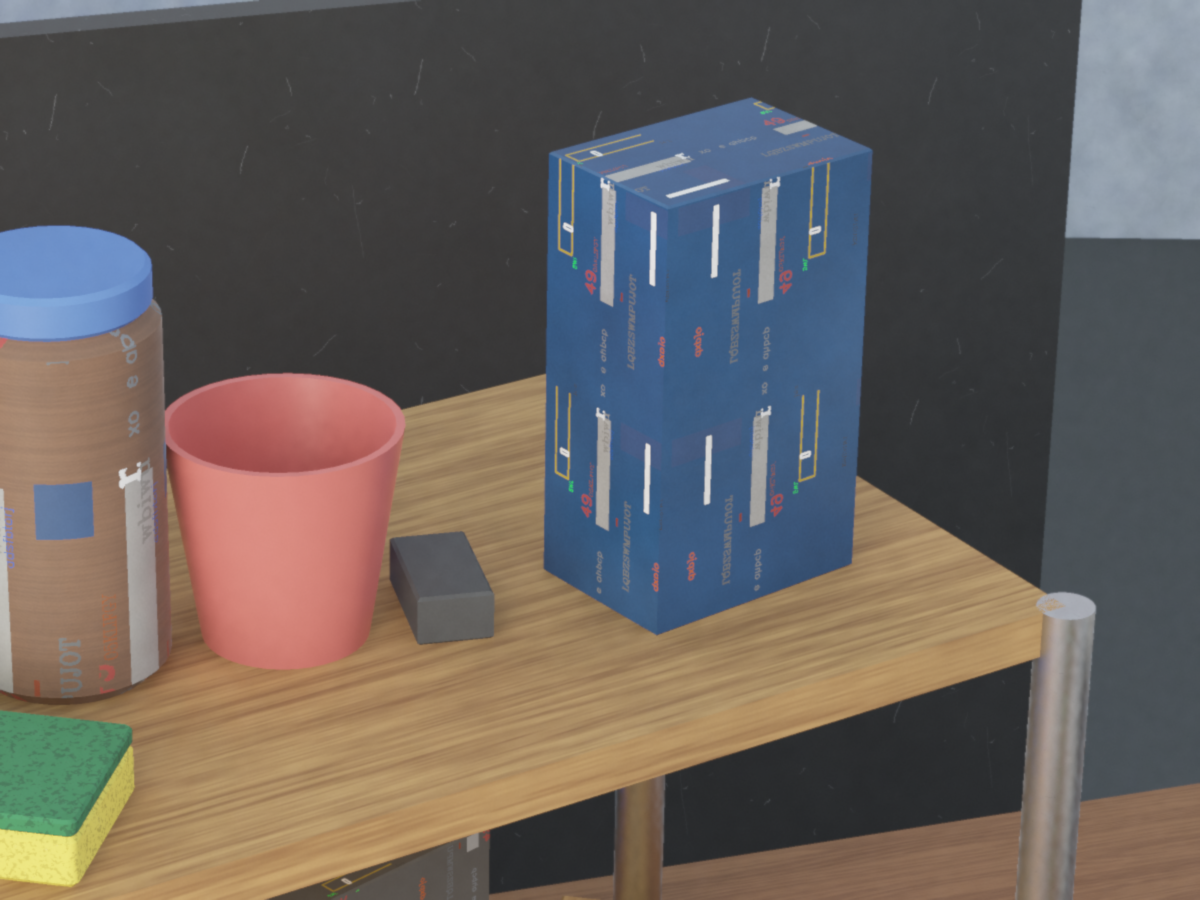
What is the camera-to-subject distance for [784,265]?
138.3cm

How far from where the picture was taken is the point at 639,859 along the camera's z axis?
5.642 ft

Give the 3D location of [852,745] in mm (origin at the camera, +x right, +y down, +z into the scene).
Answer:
(134, 157, 2163)

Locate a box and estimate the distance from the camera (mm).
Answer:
(703, 360), 1373 mm

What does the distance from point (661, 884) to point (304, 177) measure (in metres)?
0.404

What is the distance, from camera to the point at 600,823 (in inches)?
83.96

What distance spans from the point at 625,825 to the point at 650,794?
0.062 ft

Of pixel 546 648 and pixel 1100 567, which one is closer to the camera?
pixel 546 648

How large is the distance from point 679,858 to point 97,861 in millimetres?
920

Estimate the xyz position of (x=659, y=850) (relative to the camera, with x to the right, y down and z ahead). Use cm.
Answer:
(2.5, 17.0, 172.3)

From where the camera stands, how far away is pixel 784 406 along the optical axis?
1.407 meters

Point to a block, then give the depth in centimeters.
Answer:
(441,588), 139.6 centimeters

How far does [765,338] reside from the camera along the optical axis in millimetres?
1389

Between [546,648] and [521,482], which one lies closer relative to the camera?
[546,648]

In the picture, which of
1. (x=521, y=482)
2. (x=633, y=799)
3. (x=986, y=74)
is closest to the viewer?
(x=521, y=482)

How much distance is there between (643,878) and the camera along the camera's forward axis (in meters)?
1.724

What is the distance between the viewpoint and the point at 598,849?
213.9cm

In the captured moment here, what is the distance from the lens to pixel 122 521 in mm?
1329

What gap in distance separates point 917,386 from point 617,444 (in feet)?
2.318
